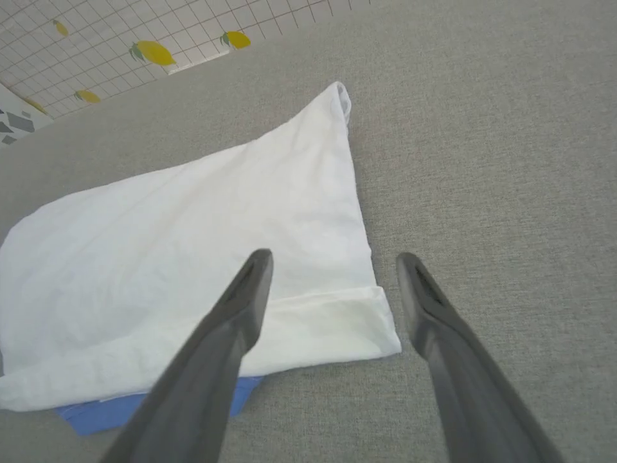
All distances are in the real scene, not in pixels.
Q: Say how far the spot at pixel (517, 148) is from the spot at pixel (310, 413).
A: 20.9 centimetres
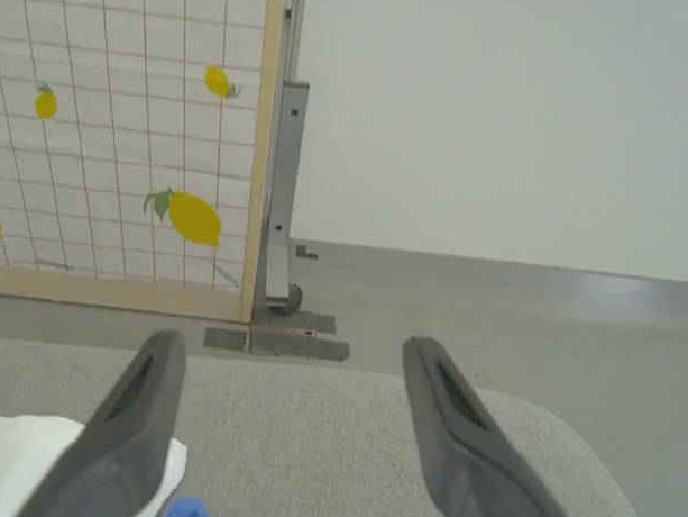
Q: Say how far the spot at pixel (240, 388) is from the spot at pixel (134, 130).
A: 51.3 centimetres
